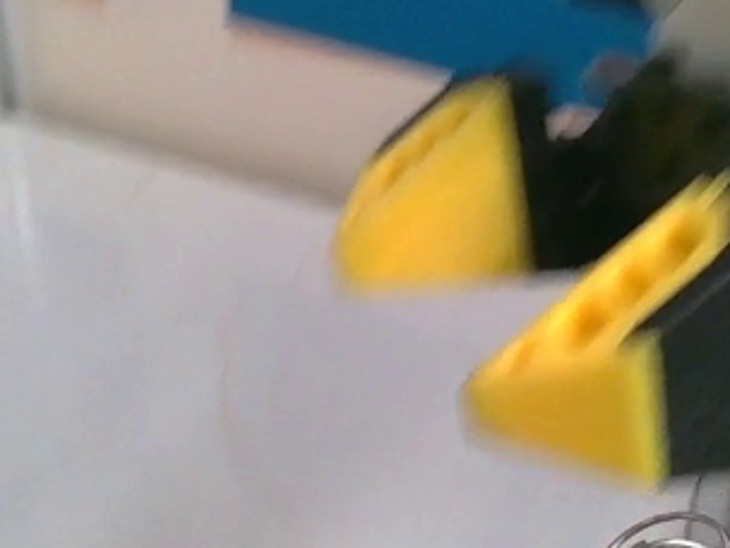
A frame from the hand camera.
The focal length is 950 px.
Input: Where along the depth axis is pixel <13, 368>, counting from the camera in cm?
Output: 62.3 cm.
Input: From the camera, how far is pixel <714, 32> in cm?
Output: 20.8 cm.
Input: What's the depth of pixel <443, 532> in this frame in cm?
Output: 53.2 cm.
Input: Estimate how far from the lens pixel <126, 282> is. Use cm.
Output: 70.8 cm.
